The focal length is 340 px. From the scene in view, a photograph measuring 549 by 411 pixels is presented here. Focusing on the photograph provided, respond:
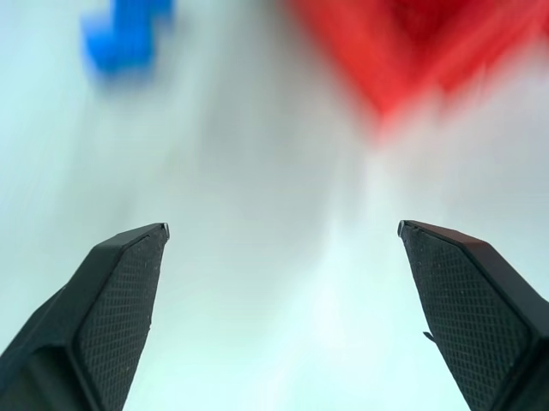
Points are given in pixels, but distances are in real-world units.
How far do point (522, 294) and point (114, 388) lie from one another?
8.1 cm

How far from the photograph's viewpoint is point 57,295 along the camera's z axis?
6.4cm

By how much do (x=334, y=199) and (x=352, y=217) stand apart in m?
0.013

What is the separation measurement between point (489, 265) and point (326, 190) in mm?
113

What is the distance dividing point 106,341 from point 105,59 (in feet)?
0.548

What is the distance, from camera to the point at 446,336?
78 mm

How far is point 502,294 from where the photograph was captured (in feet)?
0.205

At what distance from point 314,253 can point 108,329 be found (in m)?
0.112

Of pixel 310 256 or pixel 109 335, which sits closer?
pixel 109 335

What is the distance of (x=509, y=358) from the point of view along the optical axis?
59mm

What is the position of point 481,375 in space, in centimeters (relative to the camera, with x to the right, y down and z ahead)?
(4.2, 3.4, 6.6)

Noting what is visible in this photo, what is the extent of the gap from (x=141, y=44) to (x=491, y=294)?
195 millimetres

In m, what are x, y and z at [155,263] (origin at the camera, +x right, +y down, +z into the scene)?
(-0.032, 0.016, 0.095)

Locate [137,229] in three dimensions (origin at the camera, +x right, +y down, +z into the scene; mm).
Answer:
(-37, 7, 95)

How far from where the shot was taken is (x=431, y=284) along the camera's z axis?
0.085 m

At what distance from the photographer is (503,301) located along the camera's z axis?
0.201 feet

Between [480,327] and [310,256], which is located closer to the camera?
[480,327]

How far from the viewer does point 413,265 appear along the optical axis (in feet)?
0.318

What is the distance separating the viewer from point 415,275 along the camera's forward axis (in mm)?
95

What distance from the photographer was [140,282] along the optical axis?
81mm
